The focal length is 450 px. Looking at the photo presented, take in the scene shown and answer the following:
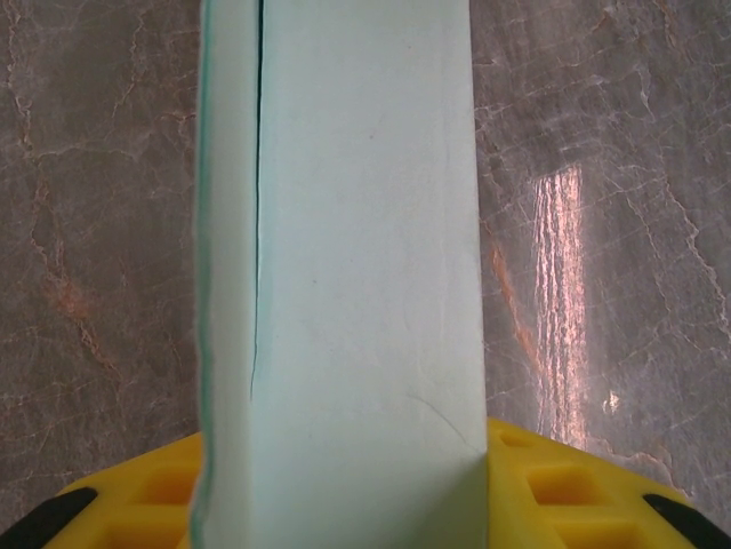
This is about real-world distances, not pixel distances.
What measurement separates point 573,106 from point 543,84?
1.7cm

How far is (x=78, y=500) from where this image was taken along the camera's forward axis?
0.062 m

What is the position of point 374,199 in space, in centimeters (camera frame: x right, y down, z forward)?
(0.2, -1.3, 7.8)

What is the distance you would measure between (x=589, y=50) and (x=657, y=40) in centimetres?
3.2

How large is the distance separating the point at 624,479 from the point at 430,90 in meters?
0.071

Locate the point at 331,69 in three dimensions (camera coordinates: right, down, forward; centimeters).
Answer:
(-0.5, -3.7, 8.1)

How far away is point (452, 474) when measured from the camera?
0.071m

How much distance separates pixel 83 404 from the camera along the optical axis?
16.8cm

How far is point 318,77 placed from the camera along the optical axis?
81 millimetres

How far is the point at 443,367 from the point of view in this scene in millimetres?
74

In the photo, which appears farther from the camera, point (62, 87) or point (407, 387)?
point (62, 87)

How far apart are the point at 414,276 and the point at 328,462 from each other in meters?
0.033

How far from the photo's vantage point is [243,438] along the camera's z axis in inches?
2.73

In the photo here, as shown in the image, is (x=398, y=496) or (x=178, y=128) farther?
(x=178, y=128)

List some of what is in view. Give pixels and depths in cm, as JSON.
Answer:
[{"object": "paper box", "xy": [354, 229], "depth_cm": 7.7}]

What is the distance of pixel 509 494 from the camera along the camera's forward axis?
63mm

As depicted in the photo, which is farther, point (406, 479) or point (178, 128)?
point (178, 128)

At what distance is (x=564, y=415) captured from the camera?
6.89 inches
